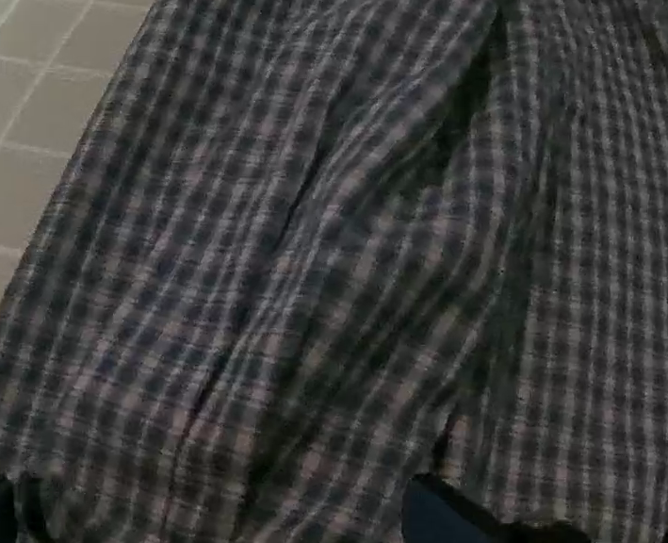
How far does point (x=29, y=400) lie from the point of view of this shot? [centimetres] ~19.4 centimetres
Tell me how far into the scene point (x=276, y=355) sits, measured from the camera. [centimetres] ~18.1 centimetres
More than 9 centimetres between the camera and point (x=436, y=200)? yes
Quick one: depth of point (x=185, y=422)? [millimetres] ~178 millimetres
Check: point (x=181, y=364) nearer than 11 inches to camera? yes
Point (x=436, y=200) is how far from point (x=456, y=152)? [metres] ~0.023 metres
